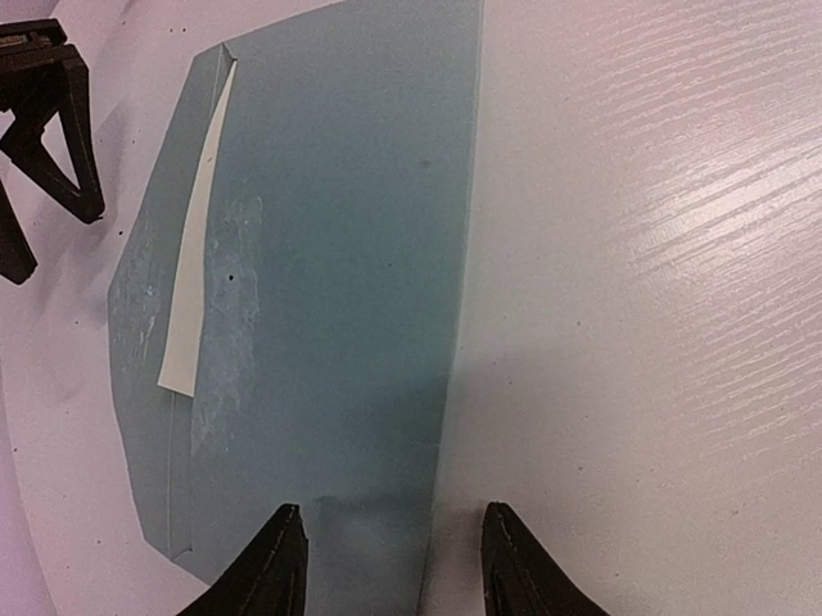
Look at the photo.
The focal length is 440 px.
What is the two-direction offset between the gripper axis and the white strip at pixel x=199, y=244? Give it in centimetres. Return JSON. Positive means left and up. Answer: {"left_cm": 7.2, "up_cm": 4.3}
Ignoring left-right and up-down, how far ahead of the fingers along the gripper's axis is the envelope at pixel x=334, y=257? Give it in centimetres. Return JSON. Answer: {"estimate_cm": 4.7}
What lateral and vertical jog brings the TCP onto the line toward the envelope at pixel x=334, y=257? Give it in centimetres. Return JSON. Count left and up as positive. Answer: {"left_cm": 1.7, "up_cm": 4.9}
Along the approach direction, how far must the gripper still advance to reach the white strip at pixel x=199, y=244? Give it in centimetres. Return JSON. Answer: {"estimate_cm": 8.0}
